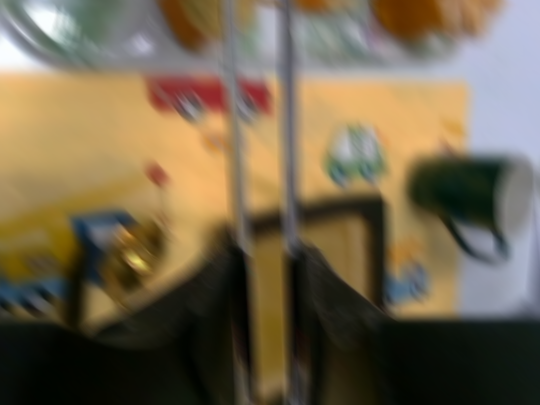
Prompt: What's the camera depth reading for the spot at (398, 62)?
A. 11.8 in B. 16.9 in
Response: B

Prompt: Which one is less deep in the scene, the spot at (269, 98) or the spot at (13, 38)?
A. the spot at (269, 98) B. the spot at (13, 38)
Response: B

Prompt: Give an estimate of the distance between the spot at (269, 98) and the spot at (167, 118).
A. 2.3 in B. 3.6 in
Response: B

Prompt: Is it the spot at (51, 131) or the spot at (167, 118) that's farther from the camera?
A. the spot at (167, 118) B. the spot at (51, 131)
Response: A

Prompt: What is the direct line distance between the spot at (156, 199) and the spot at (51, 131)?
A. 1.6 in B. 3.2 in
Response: B

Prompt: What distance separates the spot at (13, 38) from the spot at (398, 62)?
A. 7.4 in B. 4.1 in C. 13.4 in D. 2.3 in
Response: C

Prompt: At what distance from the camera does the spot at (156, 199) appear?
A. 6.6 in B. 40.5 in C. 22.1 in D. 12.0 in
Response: D

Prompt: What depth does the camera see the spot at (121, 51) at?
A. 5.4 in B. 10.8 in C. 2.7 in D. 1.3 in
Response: B

